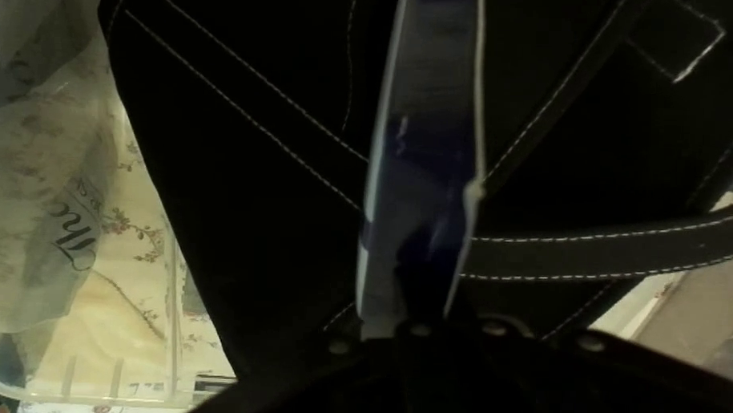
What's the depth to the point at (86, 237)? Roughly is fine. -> That's 17 in.
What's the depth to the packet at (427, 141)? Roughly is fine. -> That's 5 in.
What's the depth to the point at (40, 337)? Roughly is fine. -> That's 15 in.
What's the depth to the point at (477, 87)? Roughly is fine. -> That's 5 in.
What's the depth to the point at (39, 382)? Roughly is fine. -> That's 14 in.
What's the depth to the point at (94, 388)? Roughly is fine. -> That's 14 in.
